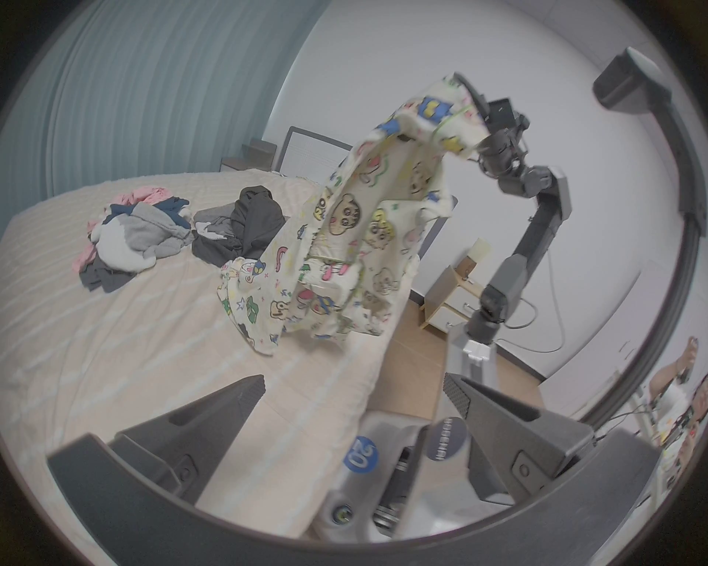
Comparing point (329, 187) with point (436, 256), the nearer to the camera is point (329, 187).
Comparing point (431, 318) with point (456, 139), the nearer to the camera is point (456, 139).
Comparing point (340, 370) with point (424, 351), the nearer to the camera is point (340, 370).
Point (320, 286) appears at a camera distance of 24 cm.
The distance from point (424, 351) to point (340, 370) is 99 cm.
